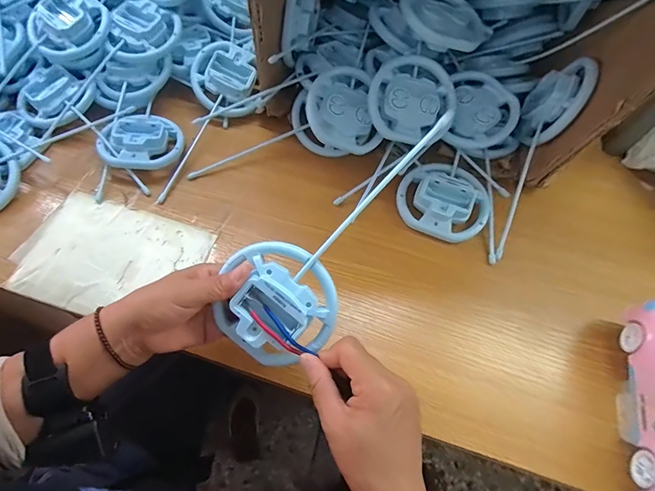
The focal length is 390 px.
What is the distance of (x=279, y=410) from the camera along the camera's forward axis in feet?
3.413

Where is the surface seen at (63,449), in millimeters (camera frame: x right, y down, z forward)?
(-206, 159, 283)

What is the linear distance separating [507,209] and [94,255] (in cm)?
47.9

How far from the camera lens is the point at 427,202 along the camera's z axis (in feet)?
1.542

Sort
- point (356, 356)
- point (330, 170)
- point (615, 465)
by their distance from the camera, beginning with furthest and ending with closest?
point (330, 170), point (615, 465), point (356, 356)

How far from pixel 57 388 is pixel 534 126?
57.6 centimetres

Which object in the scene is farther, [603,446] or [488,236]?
[488,236]

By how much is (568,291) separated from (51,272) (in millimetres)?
560

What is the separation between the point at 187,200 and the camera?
468mm

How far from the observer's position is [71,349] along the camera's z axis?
0.972ft

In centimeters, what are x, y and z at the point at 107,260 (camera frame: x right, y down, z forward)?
(-24.2, 1.7, 40.6)

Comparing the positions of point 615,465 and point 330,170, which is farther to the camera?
point 330,170

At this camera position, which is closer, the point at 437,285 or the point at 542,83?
the point at 437,285

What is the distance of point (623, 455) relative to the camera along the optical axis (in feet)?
1.200

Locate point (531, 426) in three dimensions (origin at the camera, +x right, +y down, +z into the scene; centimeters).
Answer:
(18.3, 16.5, 38.0)

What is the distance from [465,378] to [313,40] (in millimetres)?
452

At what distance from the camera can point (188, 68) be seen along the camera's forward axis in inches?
21.08

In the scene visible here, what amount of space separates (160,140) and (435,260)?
1.203ft

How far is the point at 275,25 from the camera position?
1.508ft

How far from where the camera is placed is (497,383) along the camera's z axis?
397 millimetres

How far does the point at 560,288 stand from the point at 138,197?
49.7 centimetres

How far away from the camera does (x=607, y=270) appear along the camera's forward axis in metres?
0.470

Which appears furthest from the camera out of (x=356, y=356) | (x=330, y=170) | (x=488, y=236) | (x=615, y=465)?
(x=330, y=170)
